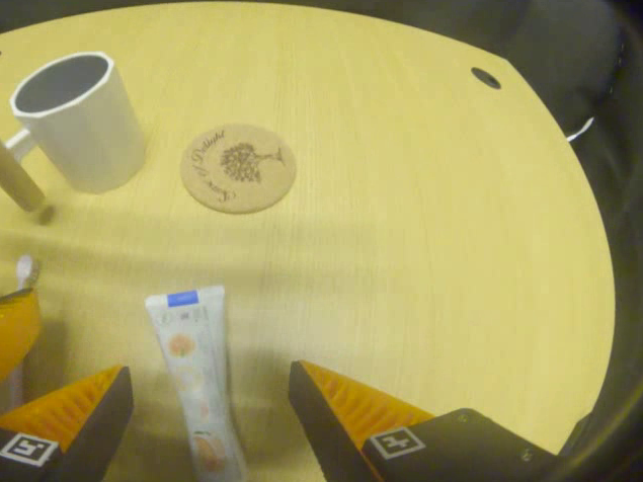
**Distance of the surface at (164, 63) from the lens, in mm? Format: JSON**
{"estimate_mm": 284}

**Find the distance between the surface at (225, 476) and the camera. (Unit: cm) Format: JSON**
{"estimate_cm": 12.8}

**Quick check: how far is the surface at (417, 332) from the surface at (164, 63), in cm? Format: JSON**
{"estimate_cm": 38.2}

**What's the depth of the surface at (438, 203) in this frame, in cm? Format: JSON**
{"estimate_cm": 25.8}

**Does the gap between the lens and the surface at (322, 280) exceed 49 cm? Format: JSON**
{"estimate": false}

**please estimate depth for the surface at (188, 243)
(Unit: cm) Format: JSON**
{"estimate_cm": 19.7}

